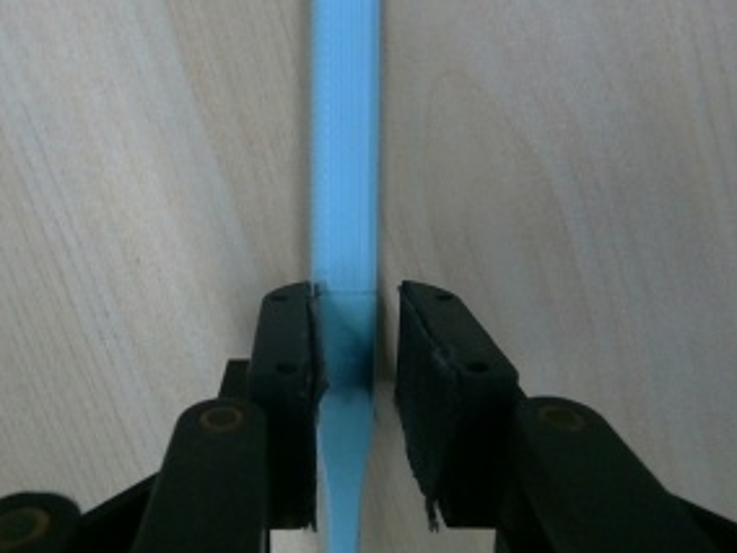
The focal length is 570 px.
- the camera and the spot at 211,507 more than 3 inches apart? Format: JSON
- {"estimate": false}
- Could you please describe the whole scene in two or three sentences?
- A long, narrow light blue object with fine lengthwise ridges lies on a pale wood-grain surface. The two dark jaws of a gripper are positioned on either side of it, near the bottom of the view.
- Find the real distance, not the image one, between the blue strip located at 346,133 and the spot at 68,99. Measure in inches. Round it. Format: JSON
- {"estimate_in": 2}
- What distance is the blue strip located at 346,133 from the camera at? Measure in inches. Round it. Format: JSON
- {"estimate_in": 4}
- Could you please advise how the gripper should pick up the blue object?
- Gently close the jaws on its sides.
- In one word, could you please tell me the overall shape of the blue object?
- Elongated
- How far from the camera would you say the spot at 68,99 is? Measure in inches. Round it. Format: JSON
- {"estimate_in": 4}
